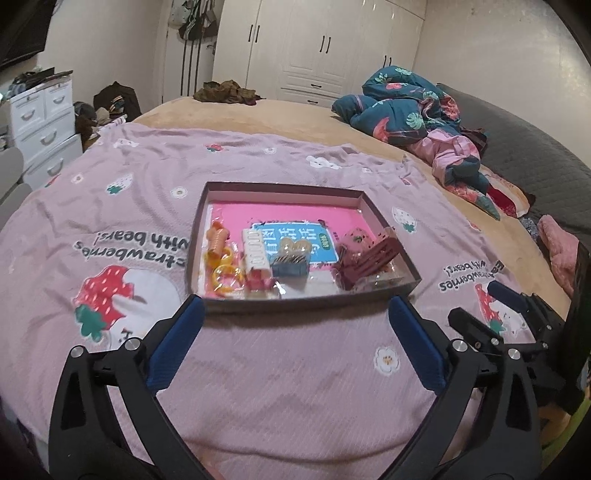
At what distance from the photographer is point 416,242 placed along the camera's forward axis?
39.6 centimetres

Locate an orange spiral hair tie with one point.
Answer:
(218,238)

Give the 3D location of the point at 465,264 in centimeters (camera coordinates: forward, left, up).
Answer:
(38.4, -36.6, -6.2)

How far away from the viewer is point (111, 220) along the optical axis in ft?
0.93

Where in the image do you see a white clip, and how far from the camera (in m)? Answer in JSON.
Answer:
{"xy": [255, 249], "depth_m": 0.267}

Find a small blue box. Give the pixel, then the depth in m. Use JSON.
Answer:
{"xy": [290, 266], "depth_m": 0.264}

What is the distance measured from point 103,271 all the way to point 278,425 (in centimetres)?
28.0

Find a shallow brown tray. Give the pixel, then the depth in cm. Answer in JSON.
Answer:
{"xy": [284, 188], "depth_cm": 40.4}

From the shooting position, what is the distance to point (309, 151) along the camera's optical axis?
620 mm

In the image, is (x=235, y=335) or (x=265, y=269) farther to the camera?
(x=265, y=269)

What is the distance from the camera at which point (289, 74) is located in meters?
2.10

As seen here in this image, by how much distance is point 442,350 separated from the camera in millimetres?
63

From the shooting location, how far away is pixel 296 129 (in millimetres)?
868

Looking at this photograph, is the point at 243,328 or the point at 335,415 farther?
the point at 243,328

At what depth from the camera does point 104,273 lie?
0.719 ft

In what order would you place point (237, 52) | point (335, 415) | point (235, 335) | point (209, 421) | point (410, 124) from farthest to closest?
point (237, 52) → point (410, 124) → point (235, 335) → point (335, 415) → point (209, 421)

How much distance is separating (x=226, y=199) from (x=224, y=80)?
244.5cm

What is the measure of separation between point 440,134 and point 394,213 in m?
0.77

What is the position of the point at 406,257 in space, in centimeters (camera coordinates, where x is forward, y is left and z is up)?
(32.1, -17.1, -3.4)

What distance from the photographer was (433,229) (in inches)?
17.39

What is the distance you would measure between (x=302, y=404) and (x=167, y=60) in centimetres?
366.6
